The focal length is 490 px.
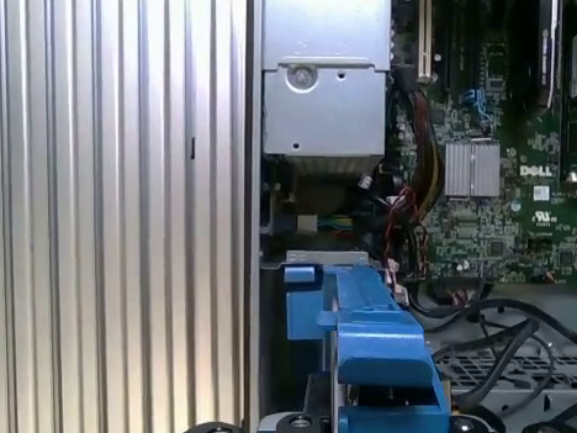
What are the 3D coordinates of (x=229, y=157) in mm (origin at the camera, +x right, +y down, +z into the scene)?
(-48, -49, 416)

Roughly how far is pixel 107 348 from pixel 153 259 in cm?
8.4

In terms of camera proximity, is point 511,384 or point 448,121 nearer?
point 511,384

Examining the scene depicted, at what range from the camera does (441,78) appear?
1.288 ft

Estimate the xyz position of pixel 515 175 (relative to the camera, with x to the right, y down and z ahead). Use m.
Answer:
(0.186, -0.034, 0.390)

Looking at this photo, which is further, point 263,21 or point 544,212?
point 544,212

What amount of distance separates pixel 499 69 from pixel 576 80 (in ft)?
0.192

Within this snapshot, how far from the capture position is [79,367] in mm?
416

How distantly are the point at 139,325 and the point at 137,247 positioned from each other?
6.5cm

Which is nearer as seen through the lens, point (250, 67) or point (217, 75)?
point (250, 67)

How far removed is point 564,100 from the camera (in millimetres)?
383

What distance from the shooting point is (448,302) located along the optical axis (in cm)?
39.6

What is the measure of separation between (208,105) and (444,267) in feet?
0.777

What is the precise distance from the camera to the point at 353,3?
0.828 feet

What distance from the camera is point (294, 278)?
0.850 feet

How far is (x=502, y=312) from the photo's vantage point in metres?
0.402

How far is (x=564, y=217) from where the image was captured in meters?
0.387

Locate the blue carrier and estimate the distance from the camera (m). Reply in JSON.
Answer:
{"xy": [382, 399], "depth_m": 0.097}
